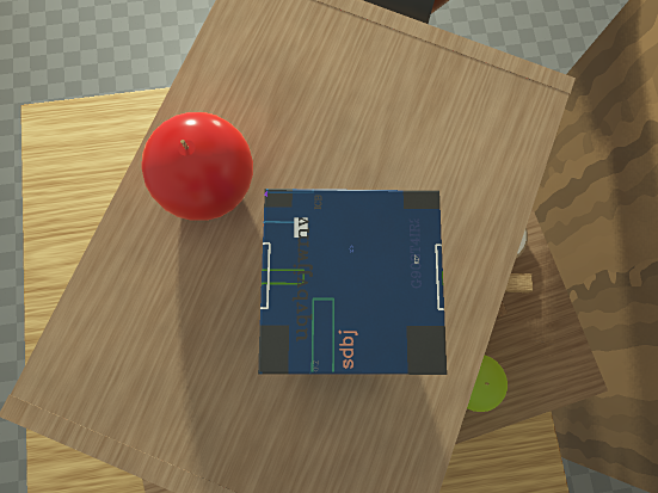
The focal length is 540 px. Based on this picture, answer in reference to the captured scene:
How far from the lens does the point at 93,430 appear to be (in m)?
0.369

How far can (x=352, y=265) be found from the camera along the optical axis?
0.676 feet

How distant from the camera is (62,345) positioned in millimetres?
381

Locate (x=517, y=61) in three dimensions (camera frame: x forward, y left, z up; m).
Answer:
(0.430, -0.151, 0.149)

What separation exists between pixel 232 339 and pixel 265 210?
0.639 ft

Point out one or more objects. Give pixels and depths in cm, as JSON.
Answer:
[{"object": "box", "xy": [352, 283], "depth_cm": 20.5}, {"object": "block", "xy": [520, 283], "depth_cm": 79.9}]

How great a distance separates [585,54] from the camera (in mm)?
980

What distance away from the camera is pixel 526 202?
0.406 metres

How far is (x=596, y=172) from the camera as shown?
1.002 meters

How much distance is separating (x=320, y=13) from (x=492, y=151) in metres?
0.178

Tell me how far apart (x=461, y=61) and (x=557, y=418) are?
116.5 centimetres

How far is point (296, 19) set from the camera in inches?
17.17

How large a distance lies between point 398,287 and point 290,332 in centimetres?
4.4

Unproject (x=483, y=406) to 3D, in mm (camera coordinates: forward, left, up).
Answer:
(725, -205, -213)

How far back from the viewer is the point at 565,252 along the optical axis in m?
1.169

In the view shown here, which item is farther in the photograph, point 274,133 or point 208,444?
point 274,133

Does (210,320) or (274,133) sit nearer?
(210,320)

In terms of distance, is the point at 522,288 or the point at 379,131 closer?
the point at 379,131
